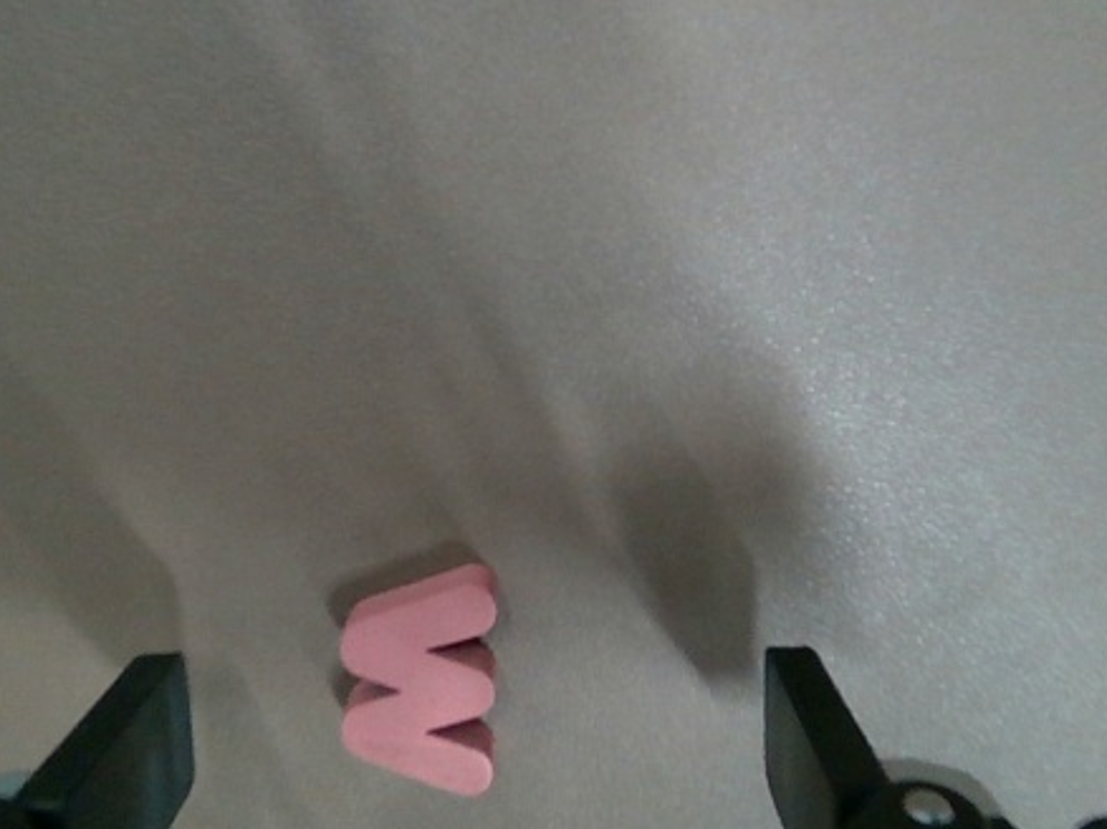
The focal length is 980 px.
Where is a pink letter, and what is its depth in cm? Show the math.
Pixel: (418, 658)
Edge pixels: (356, 676), (492, 680)
Span in pixels = sqrt((492 - 356)^2 + (680 - 676)^2) = 136 px
Actual span ≈ 2.1 cm
Distance from the camera = focal length * actual span / span in pixels = 980 * 2.1 / 136 = 15.1 cm
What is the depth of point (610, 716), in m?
0.16
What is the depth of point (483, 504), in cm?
15.2
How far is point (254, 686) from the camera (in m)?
0.16
